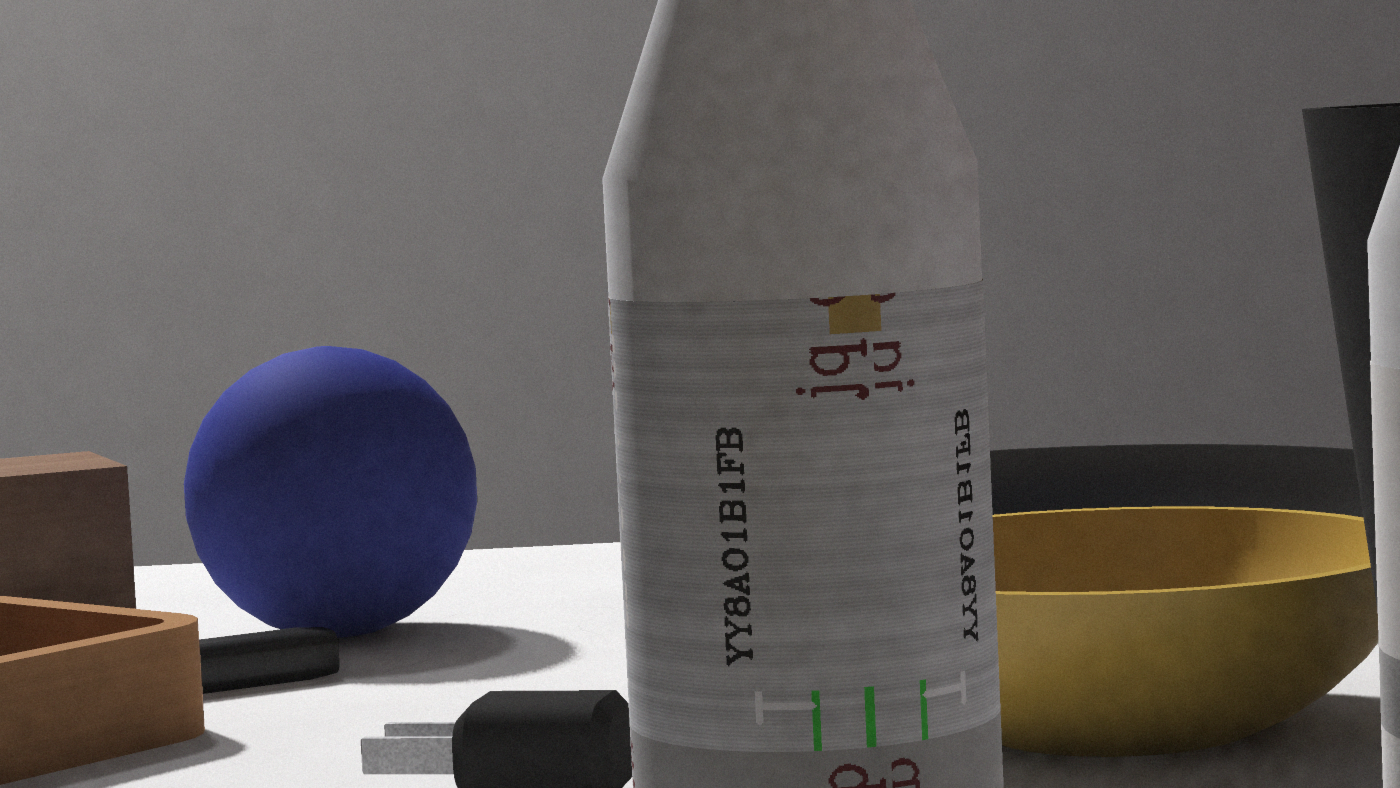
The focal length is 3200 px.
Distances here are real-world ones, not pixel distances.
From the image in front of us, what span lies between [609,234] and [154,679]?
0.233 m

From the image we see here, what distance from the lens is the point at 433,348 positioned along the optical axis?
352.4 cm

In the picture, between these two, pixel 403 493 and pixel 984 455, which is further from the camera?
pixel 403 493

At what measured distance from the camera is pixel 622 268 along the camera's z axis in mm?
409

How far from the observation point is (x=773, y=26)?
0.399 metres

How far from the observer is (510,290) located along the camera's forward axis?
3.536 m

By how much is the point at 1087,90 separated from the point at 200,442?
300.9 centimetres

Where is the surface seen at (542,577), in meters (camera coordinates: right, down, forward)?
(-0.040, 0.047, 0.816)

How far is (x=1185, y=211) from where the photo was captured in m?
3.691

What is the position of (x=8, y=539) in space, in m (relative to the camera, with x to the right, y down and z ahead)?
(-0.162, 0.034, 0.752)

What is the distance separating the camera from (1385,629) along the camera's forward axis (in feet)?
1.206

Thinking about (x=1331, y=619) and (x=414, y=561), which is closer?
(x=1331, y=619)

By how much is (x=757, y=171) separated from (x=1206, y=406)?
11.060 feet

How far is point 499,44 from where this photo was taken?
3.513 metres

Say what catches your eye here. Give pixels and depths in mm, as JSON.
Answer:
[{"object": "bowl", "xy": [1176, 638], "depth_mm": 532}]

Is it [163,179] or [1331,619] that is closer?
[1331,619]

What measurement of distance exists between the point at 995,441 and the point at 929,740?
10.747ft

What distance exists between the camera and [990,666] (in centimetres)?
41.4
